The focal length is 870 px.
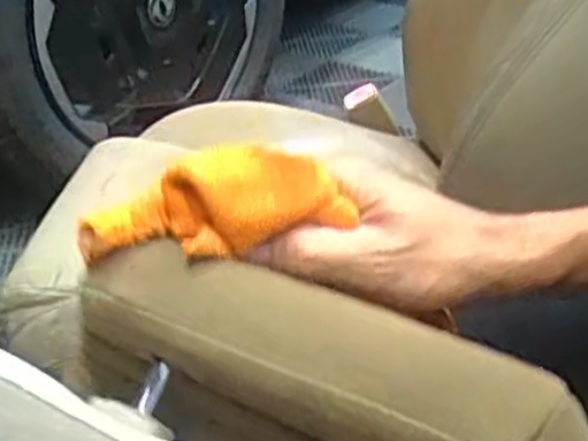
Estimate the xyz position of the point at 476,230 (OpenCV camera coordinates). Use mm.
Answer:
(85, 5, 405)

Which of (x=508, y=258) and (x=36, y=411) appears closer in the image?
(x=36, y=411)

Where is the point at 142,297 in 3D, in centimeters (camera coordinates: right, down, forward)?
(-6.5, 3.3, 37.8)

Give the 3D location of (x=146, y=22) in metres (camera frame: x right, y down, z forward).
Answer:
(-0.238, -0.320, 1.417)

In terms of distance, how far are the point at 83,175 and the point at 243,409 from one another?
75.1cm

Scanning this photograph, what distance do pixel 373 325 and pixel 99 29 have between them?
3.463ft

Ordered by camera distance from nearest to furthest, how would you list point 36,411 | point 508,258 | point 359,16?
point 36,411
point 508,258
point 359,16

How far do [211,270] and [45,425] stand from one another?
0.305 feet

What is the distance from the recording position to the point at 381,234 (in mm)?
394

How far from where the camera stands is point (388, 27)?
2.364m

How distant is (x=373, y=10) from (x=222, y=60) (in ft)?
2.548

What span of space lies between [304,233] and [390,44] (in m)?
1.738

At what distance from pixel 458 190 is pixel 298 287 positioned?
0.306m

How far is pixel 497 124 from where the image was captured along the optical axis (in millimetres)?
645

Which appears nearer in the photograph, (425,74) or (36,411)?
(36,411)

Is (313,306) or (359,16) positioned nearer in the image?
(313,306)

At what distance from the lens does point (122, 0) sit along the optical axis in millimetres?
1382

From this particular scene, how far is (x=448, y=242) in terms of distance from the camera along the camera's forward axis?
1.307 feet

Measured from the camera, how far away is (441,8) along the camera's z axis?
1.118 m

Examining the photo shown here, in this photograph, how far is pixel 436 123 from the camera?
118.0 cm

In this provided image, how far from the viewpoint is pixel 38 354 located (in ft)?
2.603

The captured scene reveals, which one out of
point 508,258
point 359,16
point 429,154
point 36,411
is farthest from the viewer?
point 359,16

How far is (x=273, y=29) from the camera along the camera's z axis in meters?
1.809
